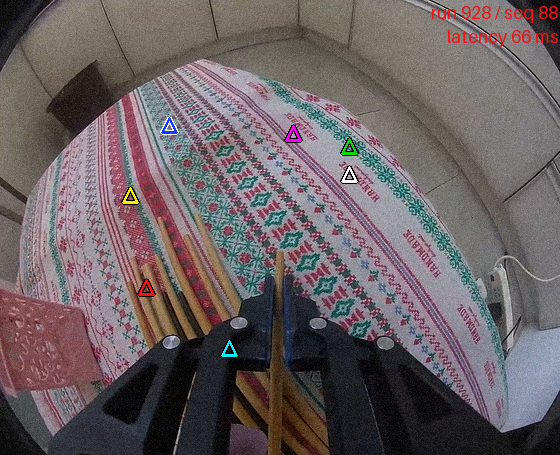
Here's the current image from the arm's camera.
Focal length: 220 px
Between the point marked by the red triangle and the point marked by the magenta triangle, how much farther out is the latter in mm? Approx. 43 millimetres
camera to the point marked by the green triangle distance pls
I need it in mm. Approx. 165 millimetres
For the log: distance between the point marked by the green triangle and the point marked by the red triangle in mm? Approx. 192 millimetres
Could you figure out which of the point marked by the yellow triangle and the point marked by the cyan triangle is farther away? The point marked by the yellow triangle
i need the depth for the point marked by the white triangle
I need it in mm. Approx. 155 millimetres
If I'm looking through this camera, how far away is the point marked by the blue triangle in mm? Approx. 177 millimetres
